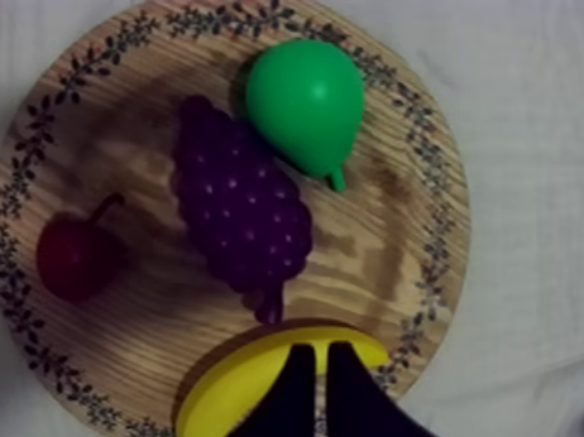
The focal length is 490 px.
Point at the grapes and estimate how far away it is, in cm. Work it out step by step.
Location: (239, 209)
Endpoints: (178, 117), (286, 279)
Apparent size = √((286 − 178)² + (279 − 117)²) = 195 px
Actual size ≈ 11.1 cm
Depth = focal length × actual size / apparent size = 490 × 11.1 / 195 = 27.9 cm
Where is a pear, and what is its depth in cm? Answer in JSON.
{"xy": [304, 99], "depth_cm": 24.6}
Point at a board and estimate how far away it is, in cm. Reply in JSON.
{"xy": [398, 246], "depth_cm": 33.1}
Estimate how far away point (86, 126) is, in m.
0.280
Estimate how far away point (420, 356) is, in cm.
33.7
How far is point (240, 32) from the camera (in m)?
0.290
